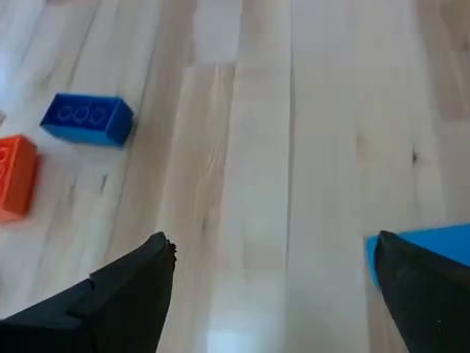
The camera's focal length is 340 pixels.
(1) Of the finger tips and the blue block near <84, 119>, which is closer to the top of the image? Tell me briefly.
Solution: The blue block near <84, 119> is nearer the top of the image than the finger tips.
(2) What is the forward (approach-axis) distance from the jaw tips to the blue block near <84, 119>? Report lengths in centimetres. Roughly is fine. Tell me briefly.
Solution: 16 cm ahead.
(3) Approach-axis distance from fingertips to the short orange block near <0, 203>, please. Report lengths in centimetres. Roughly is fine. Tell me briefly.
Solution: 13 cm.
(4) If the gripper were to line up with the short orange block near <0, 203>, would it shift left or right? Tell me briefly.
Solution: Left, as far as I can tell.
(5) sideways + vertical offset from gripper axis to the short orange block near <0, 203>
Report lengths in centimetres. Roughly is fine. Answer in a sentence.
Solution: It's 19 cm to the left and 4 cm down in the gripper's frame.
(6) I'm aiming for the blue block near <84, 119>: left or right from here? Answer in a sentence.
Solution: Pretty sure it's left.
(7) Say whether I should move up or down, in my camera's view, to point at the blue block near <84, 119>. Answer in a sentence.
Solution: The gripper should go up.
